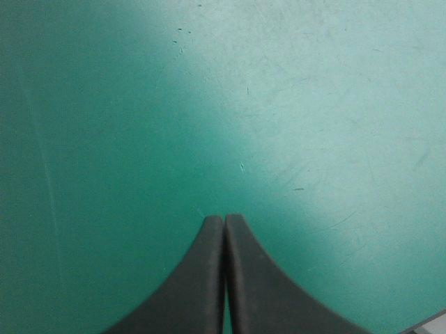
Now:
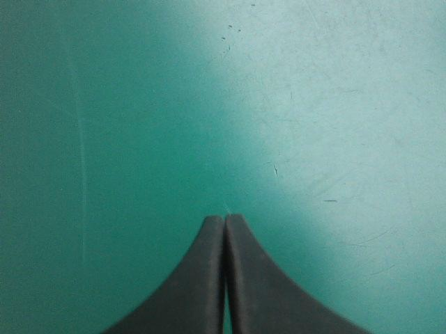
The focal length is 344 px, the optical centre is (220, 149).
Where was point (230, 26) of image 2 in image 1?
[180, 29]
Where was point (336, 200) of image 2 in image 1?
[303, 188]
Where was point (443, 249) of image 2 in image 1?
[411, 222]
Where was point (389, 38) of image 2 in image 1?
[334, 23]
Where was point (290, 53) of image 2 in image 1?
[241, 49]
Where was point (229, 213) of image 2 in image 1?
[202, 215]
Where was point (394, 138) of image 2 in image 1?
[351, 120]
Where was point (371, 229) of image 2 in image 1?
[340, 211]
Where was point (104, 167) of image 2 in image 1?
[71, 186]
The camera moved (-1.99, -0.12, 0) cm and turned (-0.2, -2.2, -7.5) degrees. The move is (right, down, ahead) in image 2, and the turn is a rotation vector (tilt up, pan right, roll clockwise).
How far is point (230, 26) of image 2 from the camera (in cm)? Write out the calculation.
Same point in image 1: (180, 29)
Lens distortion: small
Without the rotation = (180, 29) rotated by (0.2, 2.2, 7.5) degrees = (209, 25)
Parallax in x = 209 - 230 = -21 px
Pixels from centre = 209 - 220 = -11 px
Depth = (focal length * move right - pixels from centre * move ahead) / parallax = (344 * (-1.99) - (-11) * 0) / (-21) = (-684.56 - 0) / (-21) = -684.56 / (-21) = 32.6 cm
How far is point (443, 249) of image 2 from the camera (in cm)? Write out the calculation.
Same point in image 1: (411, 222)
Lens distortion: small
Without the rotation = (411, 222) rotated by (0.2, 2.2, 7.5) degrees = (417, 248)
Parallax in x = 417 - 443 = -26 px
Pixels from centre = 417 - 220 = 197 px
Depth = (focal length * move right - pixels from centre * move ahead) / parallax = (344 * (-1.99) - 197 * 0) / (-26) = (-684.56 - 0) / (-26) = -684.56 / (-26) = 26.3 cm
